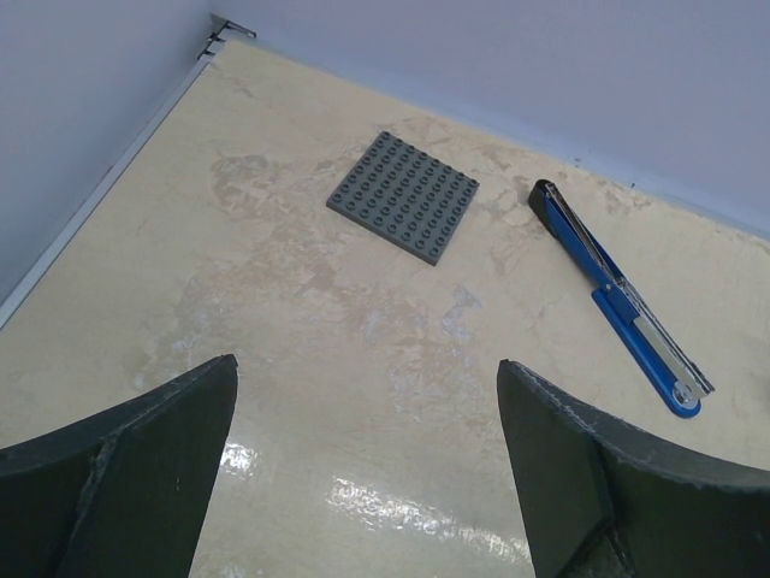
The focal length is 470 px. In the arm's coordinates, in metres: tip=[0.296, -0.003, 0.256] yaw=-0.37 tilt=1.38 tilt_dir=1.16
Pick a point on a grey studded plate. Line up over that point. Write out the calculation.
Grey studded plate: at (400, 192)
Spot straight below the gripper: (310, 486)
Error right in the image ≈ 0.067 m
Error up in the image ≈ 0.291 m
Image right, in the arm's axes = (cos(yaw), sin(yaw)) = (cos(-0.37), sin(-0.37)) = (0.932, -0.362)
Image up, in the arm's axes = (-sin(yaw), cos(yaw)) = (0.362, 0.932)
Move = error right × image right + error up × image up = 0.067 × (0.932, -0.362) + 0.291 × (0.362, 0.932) = (0.168, 0.247) m
Target = tip + move = (0.296, -0.003) + (0.168, 0.247) = (0.464, 0.244) m
Distance to move = √(0.168² + 0.247²) = 0.299 m
Lined up already (within 0.02 m)? 0.299 ≥ 0.02, so no
